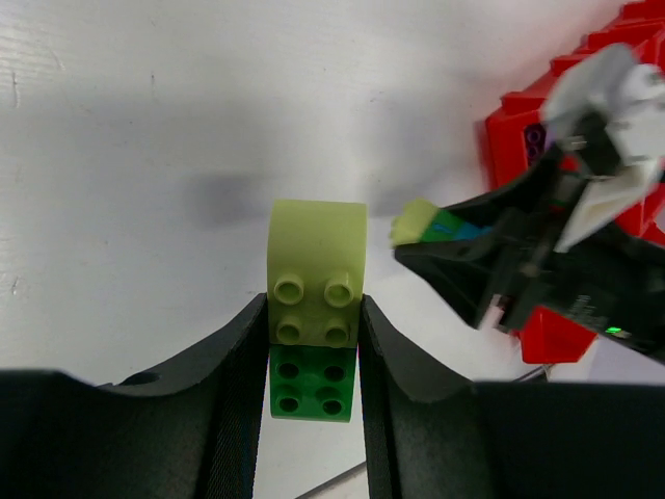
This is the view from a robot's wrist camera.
depth check: the spot at pixel (x=635, y=257) vs the pale yellow brick near (x=317, y=272), which is farther
Reply in plain English.
=> Probably the spot at pixel (x=635, y=257).
depth check: the green brick near (x=312, y=383) vs the spot at pixel (x=56, y=349), which is farther
Reply in plain English.
=> Probably the spot at pixel (x=56, y=349).
depth check: the spot at pixel (x=590, y=169) vs the spot at pixel (x=222, y=257), which is farther
Reply in plain English.
=> Probably the spot at pixel (x=222, y=257).
depth check: the spot at pixel (x=203, y=364) vs the spot at pixel (x=230, y=277), which is farther
Reply in plain English.
=> Probably the spot at pixel (x=230, y=277).
Checking: how far is the spot at pixel (x=368, y=19) from my camera right now? Reply in plain English.
=> 29.1 centimeters from the camera.
I want to know how far the pale yellow brick near (x=317, y=272) is from the green brick near (x=312, y=383). Reply in plain English.
=> That's roughly 4.3 centimeters.
